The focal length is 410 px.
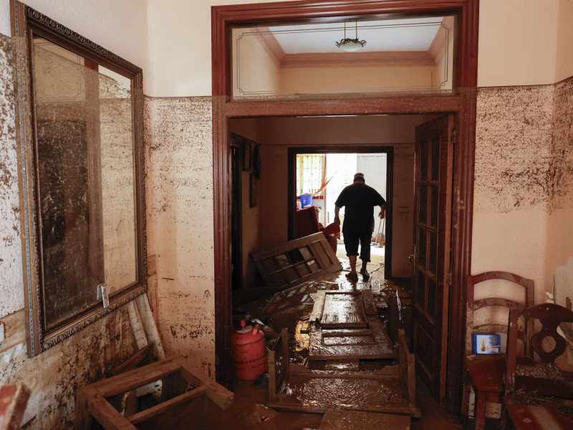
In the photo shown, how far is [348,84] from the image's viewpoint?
9.93 ft

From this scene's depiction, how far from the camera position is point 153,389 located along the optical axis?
2668mm

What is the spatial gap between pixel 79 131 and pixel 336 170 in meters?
11.2

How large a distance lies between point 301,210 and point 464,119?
18.0 ft

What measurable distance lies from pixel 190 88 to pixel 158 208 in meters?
0.91

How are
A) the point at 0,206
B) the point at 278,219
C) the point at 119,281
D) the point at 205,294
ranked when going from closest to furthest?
the point at 0,206 → the point at 119,281 → the point at 205,294 → the point at 278,219

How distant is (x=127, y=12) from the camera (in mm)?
2686

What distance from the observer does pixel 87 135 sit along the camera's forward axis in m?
2.21

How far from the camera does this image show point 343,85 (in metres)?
3.01

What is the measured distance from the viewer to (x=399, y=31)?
4.36 meters

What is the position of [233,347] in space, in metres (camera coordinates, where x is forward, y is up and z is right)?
(3.46, -1.12, -0.44)

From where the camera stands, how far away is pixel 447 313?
9.73 ft

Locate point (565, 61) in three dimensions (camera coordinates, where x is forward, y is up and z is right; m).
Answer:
(2.50, 0.94, 1.70)

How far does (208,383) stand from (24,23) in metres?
1.91

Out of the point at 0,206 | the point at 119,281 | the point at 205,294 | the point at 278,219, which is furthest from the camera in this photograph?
the point at 278,219

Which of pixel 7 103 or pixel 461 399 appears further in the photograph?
pixel 461 399

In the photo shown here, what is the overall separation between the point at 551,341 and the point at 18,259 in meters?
3.08

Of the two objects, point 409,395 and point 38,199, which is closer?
point 38,199

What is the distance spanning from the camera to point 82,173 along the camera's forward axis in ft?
7.13

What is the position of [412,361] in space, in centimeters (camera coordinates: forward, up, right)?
(278, -99, 86)

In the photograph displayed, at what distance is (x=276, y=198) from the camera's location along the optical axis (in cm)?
738

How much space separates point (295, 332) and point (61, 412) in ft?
9.50

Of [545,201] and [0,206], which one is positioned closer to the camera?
[0,206]
